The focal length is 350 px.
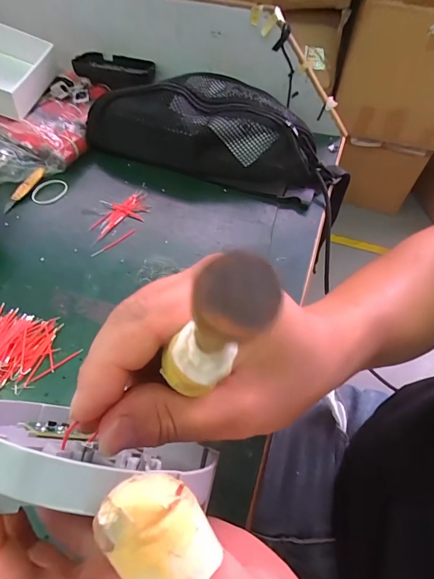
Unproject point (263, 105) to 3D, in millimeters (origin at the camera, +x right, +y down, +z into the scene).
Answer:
(56, -218, 415)

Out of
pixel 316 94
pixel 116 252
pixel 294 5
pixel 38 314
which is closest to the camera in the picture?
pixel 38 314

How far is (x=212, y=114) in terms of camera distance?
1.356 ft

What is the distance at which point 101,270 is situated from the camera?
0.357 m

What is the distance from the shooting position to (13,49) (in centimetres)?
48.0

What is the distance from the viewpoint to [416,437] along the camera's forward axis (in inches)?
12.41

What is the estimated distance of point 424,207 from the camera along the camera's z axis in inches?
59.27

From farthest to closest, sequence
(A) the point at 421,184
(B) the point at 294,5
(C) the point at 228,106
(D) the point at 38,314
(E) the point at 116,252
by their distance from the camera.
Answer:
(A) the point at 421,184 > (B) the point at 294,5 > (C) the point at 228,106 > (E) the point at 116,252 > (D) the point at 38,314

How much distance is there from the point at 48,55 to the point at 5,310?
0.366 m

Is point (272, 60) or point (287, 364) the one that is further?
point (272, 60)

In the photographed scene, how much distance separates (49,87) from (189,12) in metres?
0.209

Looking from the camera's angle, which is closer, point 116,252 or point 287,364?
point 287,364

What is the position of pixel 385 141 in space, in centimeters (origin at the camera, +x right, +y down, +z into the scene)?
(59.6, -52.0, 123.4)

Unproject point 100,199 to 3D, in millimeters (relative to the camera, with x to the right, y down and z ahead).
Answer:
(-137, -106, 410)

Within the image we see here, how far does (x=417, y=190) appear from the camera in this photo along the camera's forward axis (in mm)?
1418

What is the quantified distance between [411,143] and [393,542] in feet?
4.275

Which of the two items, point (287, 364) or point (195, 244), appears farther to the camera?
point (195, 244)

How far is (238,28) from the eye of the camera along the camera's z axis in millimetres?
430

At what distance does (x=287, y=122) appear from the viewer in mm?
408

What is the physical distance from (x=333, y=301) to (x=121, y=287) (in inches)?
7.93

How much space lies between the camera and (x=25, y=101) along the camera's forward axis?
437 mm

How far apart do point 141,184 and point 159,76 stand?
0.178 meters

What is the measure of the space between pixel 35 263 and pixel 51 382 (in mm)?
134
